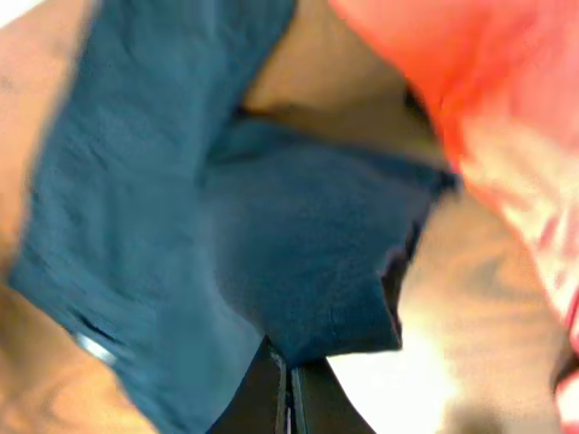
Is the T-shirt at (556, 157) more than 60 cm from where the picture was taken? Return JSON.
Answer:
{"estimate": false}
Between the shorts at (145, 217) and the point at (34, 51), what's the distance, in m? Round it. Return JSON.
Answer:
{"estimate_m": 0.32}
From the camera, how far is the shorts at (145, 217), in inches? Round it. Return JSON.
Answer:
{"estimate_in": 18}
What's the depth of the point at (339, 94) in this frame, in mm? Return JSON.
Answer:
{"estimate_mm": 403}
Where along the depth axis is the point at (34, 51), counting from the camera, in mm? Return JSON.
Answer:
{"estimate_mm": 549}
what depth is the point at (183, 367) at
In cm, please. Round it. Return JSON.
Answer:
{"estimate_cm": 43}
